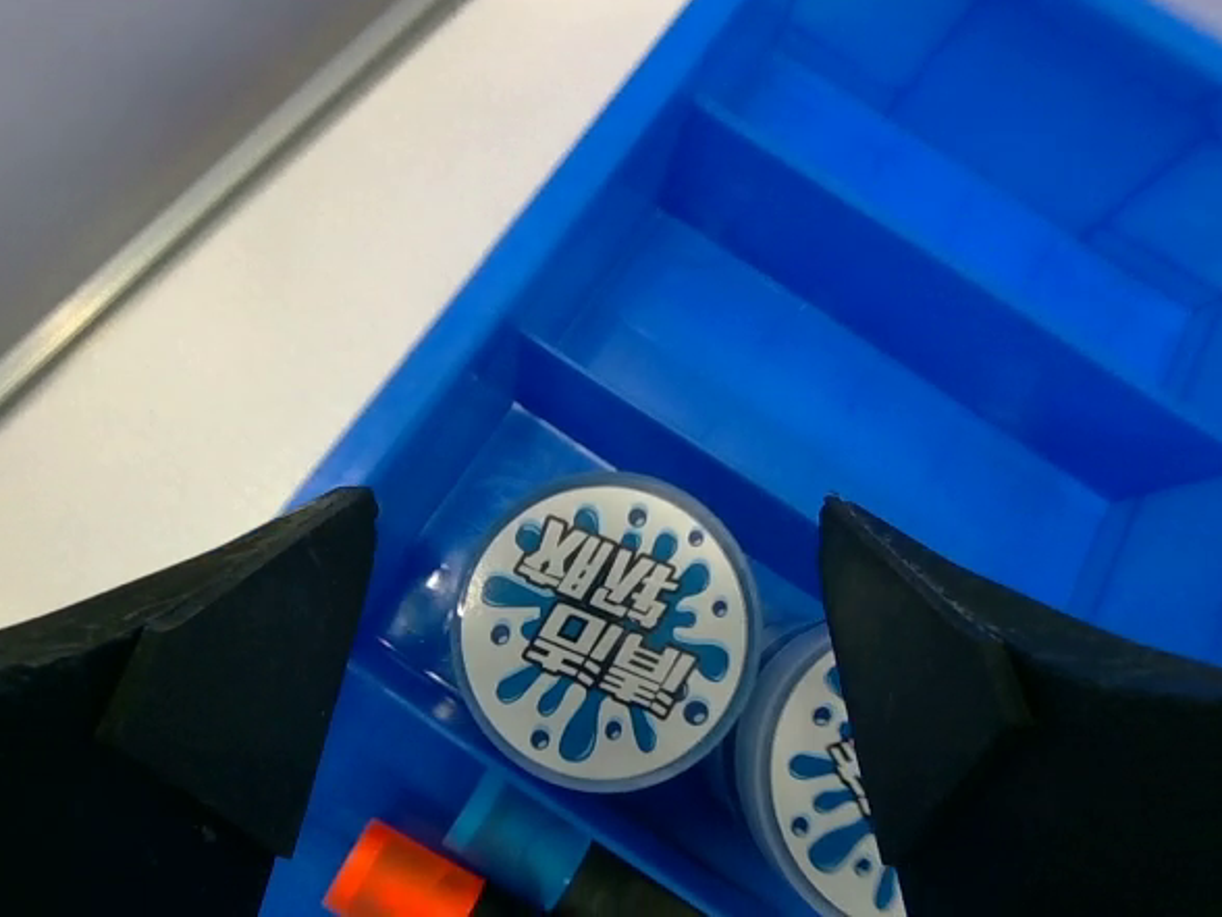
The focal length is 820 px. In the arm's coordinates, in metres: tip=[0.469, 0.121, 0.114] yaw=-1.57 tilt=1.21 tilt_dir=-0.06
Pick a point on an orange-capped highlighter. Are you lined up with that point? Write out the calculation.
Orange-capped highlighter: at (389, 876)
Spot straight below the gripper: (579, 536)
Gap right in the image ≈ -0.037 m
Gap up in the image ≈ -0.073 m
Image right, in the arm's axes = (cos(yaw), sin(yaw)) = (cos(-1.57), sin(-1.57)) = (0.001, -1.000)
Image up, in the arm's axes = (-sin(yaw), cos(yaw)) = (1.000, 0.001)
Move = gap right × image right + gap up × image up = -0.037 × (0.001, -1.000) + (-0.073) × (1.000, 0.001) = (-0.073, 0.037) m
Goal = tip + move = (0.469, 0.121) + (-0.073, 0.037) = (0.396, 0.158) m
Length of the move = √((-0.073)² + 0.037²) = 0.082 m
Lined up (within 0.02 m)? 0.082 ≥ 0.02, so no
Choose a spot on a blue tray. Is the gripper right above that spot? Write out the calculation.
Blue tray: at (917, 240)
Spot straight below the gripper: (579, 536)
Gap right in the image ≈ 0.088 m
Gap up in the image ≈ 0.084 m
Image right, in the arm's axes = (cos(yaw), sin(yaw)) = (cos(-1.57), sin(-1.57)) = (0.001, -1.000)
Image up, in the arm's axes = (-sin(yaw), cos(yaw)) = (1.000, 0.001)
Move = gap right × image right + gap up × image up = 0.088 × (0.001, -1.000) + 0.084 × (1.000, 0.001) = (0.084, -0.088) m
Goal = tip + move = (0.469, 0.121) + (0.084, -0.088) = (0.553, 0.033) m
Length of the move = √(0.084² + (-0.088)²) = 0.122 m
Lined up (within 0.02 m)? 0.122 ≥ 0.02, so no
